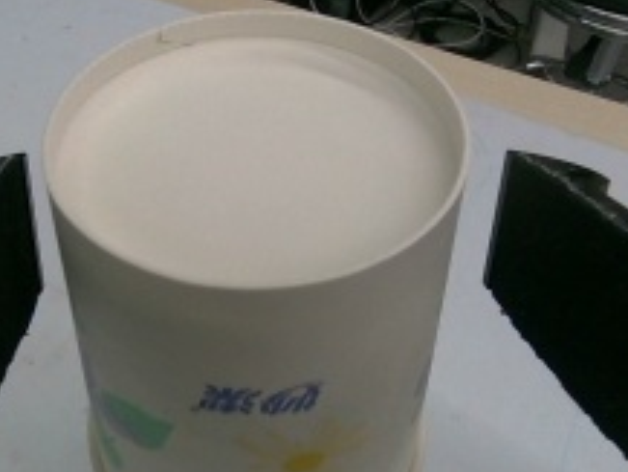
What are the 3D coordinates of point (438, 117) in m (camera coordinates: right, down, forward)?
(0.018, -0.017, 0.096)

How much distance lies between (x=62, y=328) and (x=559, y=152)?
0.275 m

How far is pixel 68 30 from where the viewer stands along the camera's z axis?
425mm

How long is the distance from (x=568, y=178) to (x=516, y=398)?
0.599 feet

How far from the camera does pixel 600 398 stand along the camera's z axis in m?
0.092

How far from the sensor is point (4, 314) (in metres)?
0.086

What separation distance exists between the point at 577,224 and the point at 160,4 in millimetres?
425

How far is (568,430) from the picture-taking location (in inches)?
10.06

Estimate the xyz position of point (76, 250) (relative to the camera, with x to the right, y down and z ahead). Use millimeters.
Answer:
(-32, 2, 82)

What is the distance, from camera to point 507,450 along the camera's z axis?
0.248 meters

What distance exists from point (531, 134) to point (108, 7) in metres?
0.303

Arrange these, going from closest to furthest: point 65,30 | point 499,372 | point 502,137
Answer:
point 499,372
point 502,137
point 65,30

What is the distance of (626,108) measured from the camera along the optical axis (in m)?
0.419

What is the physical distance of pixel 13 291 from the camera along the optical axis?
90 mm

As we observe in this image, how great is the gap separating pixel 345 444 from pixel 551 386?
18.5cm

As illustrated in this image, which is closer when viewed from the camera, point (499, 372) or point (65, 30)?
point (499, 372)

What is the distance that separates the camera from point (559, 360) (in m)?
0.100

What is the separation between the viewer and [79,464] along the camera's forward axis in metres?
0.226

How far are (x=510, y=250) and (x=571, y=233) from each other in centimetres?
1.5

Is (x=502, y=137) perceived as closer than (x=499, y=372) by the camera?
No

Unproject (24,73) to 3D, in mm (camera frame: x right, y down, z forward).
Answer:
(-190, -107, 388)

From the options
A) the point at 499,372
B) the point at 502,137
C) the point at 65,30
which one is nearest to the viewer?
the point at 499,372
